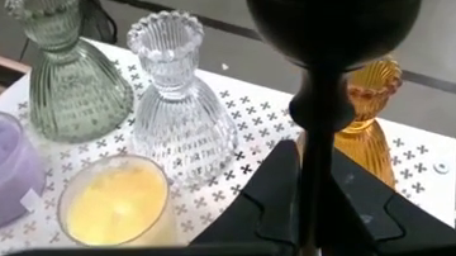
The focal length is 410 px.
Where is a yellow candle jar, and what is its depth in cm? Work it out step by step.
Pixel: (115, 208)
Edge pixels: (61, 200), (170, 200)
Apparent size = 170 - 61 = 109 px
Physical size ≈ 5.3 cm
Distance from the camera = focal length × physical size / apparent size = 410 × 5.3 / 109 = 19.9 cm
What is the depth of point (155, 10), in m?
2.19
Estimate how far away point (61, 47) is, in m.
0.25
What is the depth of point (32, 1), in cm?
23.3
